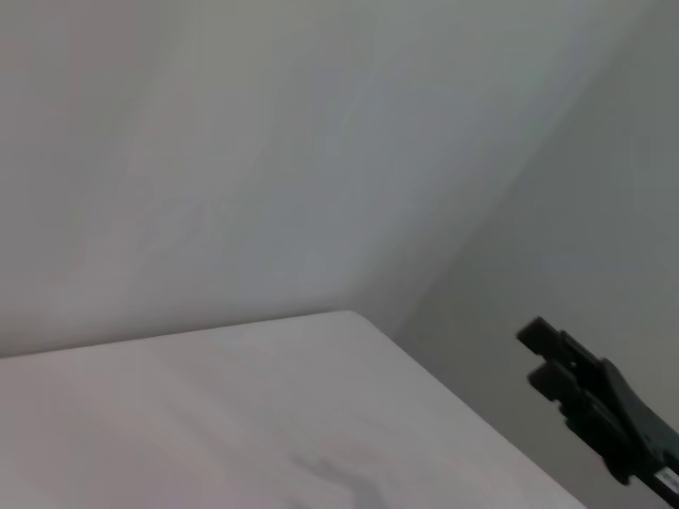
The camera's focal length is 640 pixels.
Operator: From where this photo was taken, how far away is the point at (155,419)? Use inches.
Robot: About 17.3 in.
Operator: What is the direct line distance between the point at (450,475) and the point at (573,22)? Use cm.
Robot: approx 51.5 cm
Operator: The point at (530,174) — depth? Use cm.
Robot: Somewhere near 94.3 cm.
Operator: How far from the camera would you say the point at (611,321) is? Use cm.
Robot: The depth is 88.7 cm.
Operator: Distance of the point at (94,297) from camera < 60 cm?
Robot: yep
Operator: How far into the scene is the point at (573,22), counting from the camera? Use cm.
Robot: I'd say 73.9 cm.
